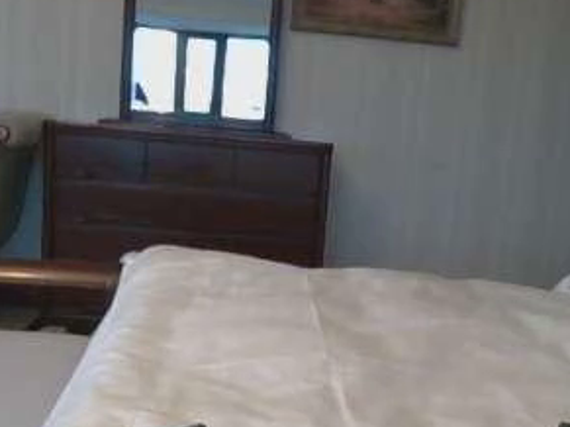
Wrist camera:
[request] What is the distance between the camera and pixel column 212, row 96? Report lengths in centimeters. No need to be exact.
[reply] About 359 cm
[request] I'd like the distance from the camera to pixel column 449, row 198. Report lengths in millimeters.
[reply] About 3749 mm
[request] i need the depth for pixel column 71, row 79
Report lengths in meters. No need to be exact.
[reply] About 3.58 m
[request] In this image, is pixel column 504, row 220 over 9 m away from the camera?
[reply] No
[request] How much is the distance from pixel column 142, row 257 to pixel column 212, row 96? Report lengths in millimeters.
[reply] About 1972 mm
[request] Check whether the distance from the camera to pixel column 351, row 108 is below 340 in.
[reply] Yes
